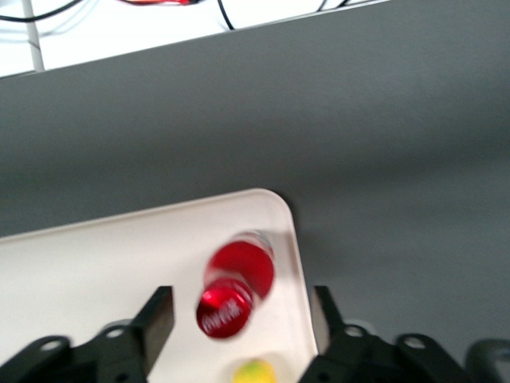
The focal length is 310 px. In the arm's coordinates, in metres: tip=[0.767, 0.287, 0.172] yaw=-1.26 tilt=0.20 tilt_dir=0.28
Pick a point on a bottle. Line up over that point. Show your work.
Bottle: pixel (240, 319)
Going straight down, the gripper lands at: (243, 279)
Gap right in the picture ≈ -0.003 m
Gap up in the picture ≈ -0.021 m
Picture right, in the arm's axes = (cos(yaw), sin(yaw)) = (cos(-1.26), sin(-1.26)) = (0.306, -0.952)
Picture up, in the arm's axes = (-sin(yaw), cos(yaw)) = (0.952, 0.306)
Move = gap right × picture right + gap up × picture up = -0.003 × (0.306, -0.952) + (-0.021) × (0.952, 0.306) = (-0.021, -0.004) m
New position = tip + move = (0.767, 0.287) + (-0.021, -0.004) = (0.746, 0.283) m
Length of the move = √((-0.021)² + (-0.004)²) = 0.021 m
Lined up to begin with (within 0.02 m)? 0.021 ≥ 0.02, so no
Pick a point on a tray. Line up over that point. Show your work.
Tray: pixel (80, 263)
Going straight down, the gripper lands at: (243, 279)
Gap right in the picture ≈ -0.181 m
Gap up in the picture ≈ -0.007 m (measured parallel to the ground, though from here the point appears above the landing spot)
Picture right, in the arm's axes = (cos(yaw), sin(yaw)) = (cos(-1.26), sin(-1.26)) = (0.306, -0.952)
Picture up, in the arm's axes = (-sin(yaw), cos(yaw)) = (0.952, 0.306)
Move = gap right × picture right + gap up × picture up = -0.181 × (0.306, -0.952) + (-0.007) × (0.952, 0.306) = (-0.062, 0.170) m
New position = tip + move = (0.767, 0.287) + (-0.062, 0.170) = (0.705, 0.457) m
Length of the move = √((-0.062)² + 0.170²) = 0.181 m
Lined up to begin with (within 0.02 m)? 0.181 ≥ 0.02, so no
